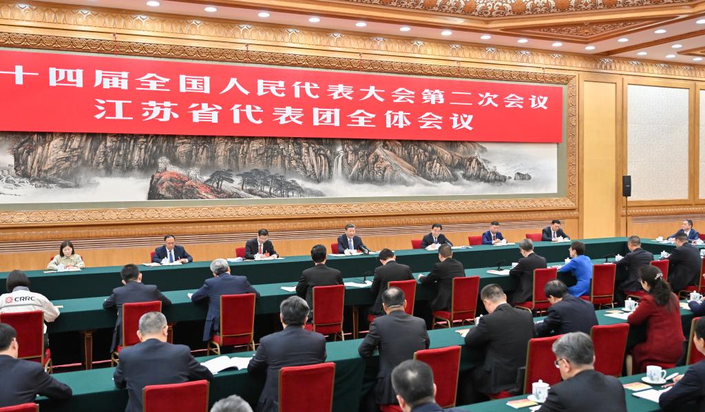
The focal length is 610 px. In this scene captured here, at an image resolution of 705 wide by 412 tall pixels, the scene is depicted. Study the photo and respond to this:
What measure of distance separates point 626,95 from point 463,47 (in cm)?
446

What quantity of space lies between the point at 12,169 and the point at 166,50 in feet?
9.66

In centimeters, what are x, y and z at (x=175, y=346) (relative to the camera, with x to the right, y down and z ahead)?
(-100, 80, 348)

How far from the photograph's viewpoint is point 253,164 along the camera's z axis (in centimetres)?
1063

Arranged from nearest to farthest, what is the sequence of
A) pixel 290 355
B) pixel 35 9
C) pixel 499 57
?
pixel 290 355 < pixel 35 9 < pixel 499 57

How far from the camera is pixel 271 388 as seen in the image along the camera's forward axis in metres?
3.66

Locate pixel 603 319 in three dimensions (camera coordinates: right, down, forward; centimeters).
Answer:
(216, 97, 527)

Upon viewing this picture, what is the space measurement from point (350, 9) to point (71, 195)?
5.31 metres

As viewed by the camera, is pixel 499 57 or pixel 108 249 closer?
pixel 108 249

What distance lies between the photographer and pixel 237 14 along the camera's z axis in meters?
10.0

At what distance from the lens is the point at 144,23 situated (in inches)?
385

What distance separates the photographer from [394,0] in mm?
10266

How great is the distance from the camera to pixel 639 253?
7.82 m

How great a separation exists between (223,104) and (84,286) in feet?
13.9

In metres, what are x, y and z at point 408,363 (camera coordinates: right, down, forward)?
(0.23, 0.64, 2.50)

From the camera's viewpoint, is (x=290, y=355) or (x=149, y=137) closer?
(x=290, y=355)

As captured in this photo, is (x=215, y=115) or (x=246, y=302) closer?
(x=246, y=302)

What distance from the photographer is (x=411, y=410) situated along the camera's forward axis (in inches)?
94.6

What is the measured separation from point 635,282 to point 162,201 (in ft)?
23.4

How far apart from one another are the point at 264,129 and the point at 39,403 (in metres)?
7.66

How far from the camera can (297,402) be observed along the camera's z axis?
3516mm

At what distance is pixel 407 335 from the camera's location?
13.3 ft

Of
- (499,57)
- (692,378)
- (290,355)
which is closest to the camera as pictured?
(692,378)
